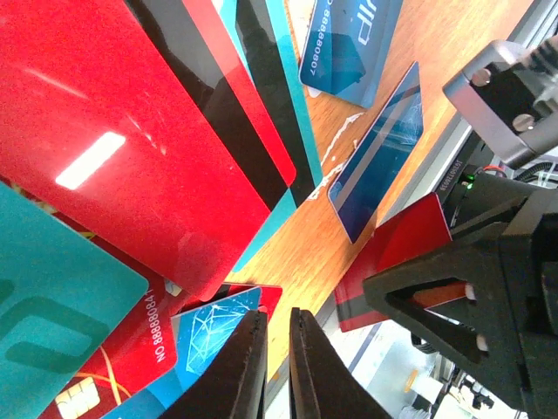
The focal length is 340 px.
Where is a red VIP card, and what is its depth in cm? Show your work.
Location: (107, 139)
Edges: (66, 215), (165, 63)
Span in the image = sqrt((165 - 66)**2 + (215 - 63)**2) = 181 px
True span ~ 3.7 cm
Depth = focal length * true span / span in the image = 340 * 3.7 / 181 = 7.0 cm
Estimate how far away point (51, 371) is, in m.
0.075
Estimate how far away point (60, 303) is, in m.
0.072
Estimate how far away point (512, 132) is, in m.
0.110
